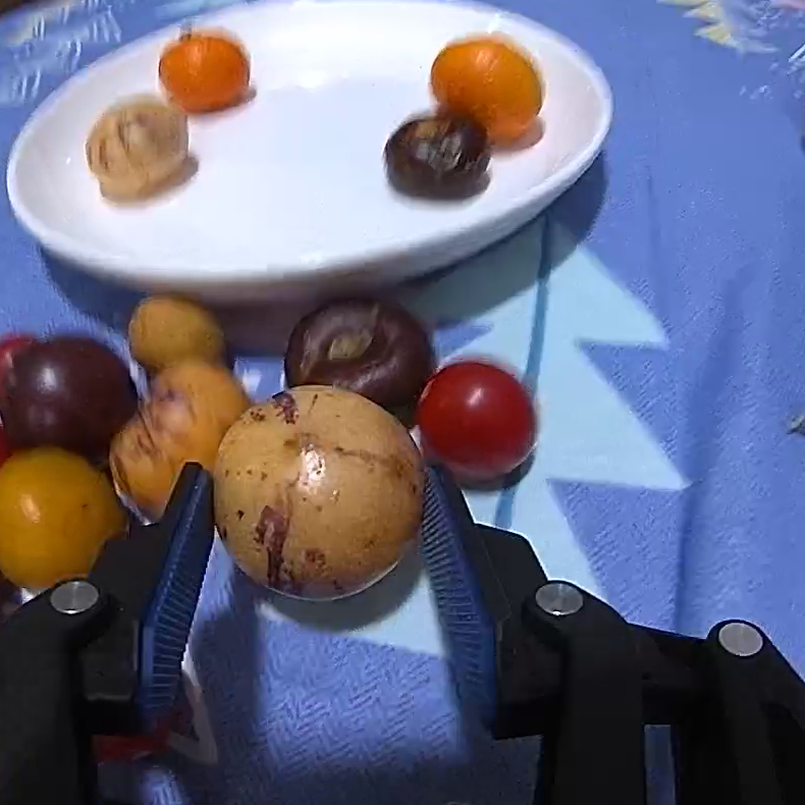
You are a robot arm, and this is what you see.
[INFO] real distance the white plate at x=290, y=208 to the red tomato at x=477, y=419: 12.7 cm
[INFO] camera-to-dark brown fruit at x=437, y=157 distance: 21.4 cm
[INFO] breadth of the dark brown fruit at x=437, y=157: 3.7 cm
